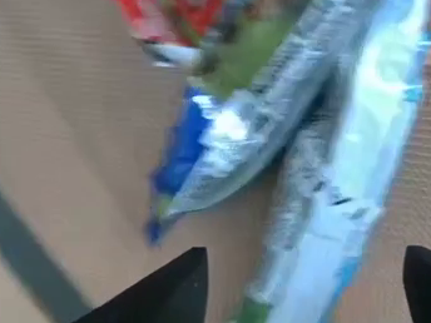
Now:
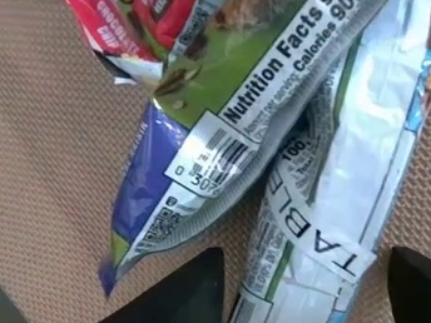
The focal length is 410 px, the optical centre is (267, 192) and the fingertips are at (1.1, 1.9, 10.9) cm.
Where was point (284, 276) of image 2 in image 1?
[303, 228]
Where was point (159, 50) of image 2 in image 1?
[196, 38]
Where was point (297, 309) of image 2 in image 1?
[314, 257]
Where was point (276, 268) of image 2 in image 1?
[295, 221]
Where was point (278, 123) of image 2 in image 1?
[298, 97]
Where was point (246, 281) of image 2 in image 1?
[269, 233]
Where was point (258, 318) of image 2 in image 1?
[280, 265]
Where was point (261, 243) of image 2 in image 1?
[282, 200]
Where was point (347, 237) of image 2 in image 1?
[357, 193]
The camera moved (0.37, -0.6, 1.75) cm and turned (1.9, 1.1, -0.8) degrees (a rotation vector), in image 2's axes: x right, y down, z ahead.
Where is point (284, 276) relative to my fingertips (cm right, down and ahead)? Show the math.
Same point in image 1: (303, 228)
Lens distortion: small
With the camera's turn undone = (303, 228) rotated by (-1.9, -1.1, 0.8) degrees = (295, 242)
Disparity in y = 242 − 276 = -34 px
Pixels from centre = 242 − 192 = 50 px
Depth = (focal length × move down − pixels from centre × move ahead) / disparity = (410 × (-0.6) − 50 × 1.75) / (-34) = (-246 − 87.5) / (-34) = -333.5 / (-34) = 9.8 cm
Right of the camera = (x − centre x) × depth / focal length = (284 − 267) × 9.8 / 410 = 0.4 cm
Down from the camera = (y − centre y) × depth / focal length = (276 − 192) × 9.8 / 410 = 2.0 cm
Offset = (right, down, depth) − fingertips = (0.4, 2.0, 9.8) − (1.1, 1.9, 10.9) = (-0.7, 0.1, -1.1) cm
Between the fingers? yes
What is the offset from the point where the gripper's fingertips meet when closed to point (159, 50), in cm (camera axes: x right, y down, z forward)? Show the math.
Same point in image 1: (196, 38)
Lens distortion: small
With the camera's turn undone = (196, 38) rotated by (-1.9, -1.1, 0.8) degrees = (191, 52)
Disparity in x = 191 − 159 = 32 px
Pixels from centre = 191 − 267 = -76 px
Depth = (focal length × move right − pixels from centre × move ahead) / disparity = (410 × 0.37 − (-76) × 1.75) / 32 = (151.7 − (-133)) / 32 = 284.7 / 32 = 8.9 cm
Right of the camera = (x − centre x) × depth / focal length = (159 − 267) × 8.9 / 410 = -2.3 cm
Down from the camera = (y − centre y) × depth / focal length = (50 − 192) × 8.9 / 410 = -3.1 cm
Offset = (right, down, depth) − fingertips = (-2.3, -3.1, 8.9) − (1.1, 1.9, 10.9) = (-3.4, -5.0, -2.0) cm
Between the fingers? no
